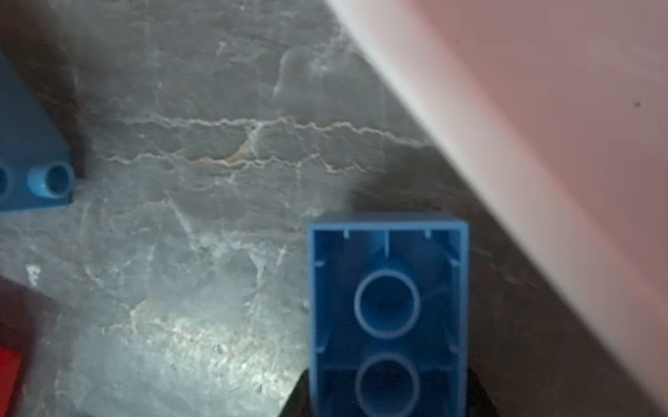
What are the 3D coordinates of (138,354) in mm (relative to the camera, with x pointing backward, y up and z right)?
(-119, -38, -54)

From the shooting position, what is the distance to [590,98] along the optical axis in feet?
0.276

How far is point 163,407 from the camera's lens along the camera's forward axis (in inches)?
4.69

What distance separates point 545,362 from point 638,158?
52 mm

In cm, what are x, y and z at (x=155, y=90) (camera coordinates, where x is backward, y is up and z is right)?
(-11.1, 3.1, -4.9)

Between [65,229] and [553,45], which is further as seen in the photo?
[65,229]

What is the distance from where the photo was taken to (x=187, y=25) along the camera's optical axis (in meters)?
0.108

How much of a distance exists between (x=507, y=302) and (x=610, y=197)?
0.114ft

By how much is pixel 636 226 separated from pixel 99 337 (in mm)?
146

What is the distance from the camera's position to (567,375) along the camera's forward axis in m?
0.094

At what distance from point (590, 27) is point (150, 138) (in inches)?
4.62

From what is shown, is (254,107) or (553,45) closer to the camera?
(553,45)

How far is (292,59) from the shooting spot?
0.335 feet

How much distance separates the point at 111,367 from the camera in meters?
0.121

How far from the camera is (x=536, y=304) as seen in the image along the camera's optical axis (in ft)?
0.309

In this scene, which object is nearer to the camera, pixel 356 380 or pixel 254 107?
pixel 356 380

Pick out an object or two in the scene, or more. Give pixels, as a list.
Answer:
- blue lego (387, 364)

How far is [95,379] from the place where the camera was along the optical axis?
4.84 inches
